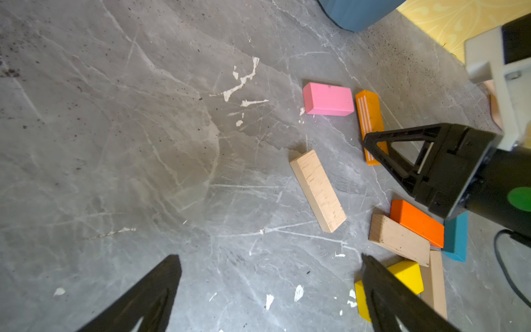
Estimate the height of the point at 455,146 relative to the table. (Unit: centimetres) It's 9.0 centimeters up.
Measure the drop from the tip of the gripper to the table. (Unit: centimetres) The drop is 6.7 centimeters.
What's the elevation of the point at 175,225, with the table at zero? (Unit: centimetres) It's 0.0 centimeters up.
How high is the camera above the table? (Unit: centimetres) The camera is at 16.2 centimeters.
